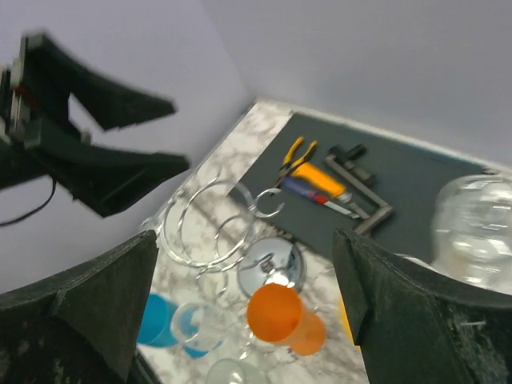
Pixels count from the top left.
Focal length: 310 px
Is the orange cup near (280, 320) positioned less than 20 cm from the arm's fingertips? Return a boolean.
False
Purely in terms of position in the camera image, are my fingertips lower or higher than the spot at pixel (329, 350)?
Higher
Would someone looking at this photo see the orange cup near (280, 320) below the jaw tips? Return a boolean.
True
